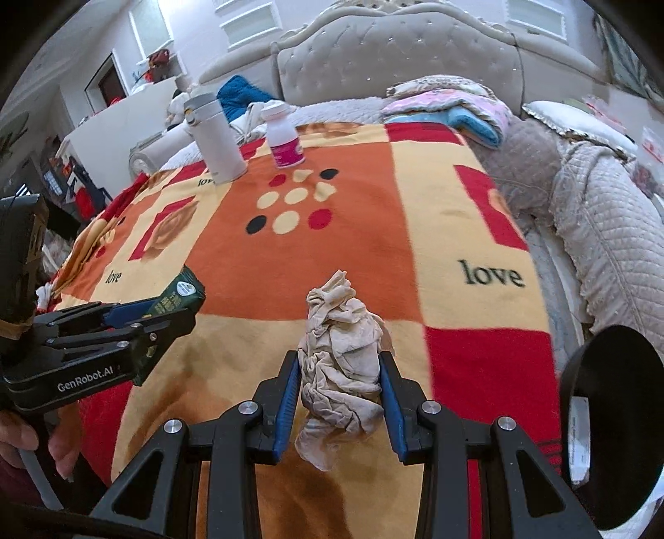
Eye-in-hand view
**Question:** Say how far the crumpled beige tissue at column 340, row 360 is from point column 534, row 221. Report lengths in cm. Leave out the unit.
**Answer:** 121.5

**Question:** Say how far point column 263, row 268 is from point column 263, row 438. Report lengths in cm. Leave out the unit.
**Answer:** 18.3

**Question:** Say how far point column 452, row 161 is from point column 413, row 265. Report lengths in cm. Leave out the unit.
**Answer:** 21.5

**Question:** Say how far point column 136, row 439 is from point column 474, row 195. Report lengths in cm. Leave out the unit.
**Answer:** 41.3

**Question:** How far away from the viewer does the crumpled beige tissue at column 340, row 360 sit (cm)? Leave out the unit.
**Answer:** 10.0

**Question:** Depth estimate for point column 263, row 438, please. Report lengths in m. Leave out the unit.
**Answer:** 0.066

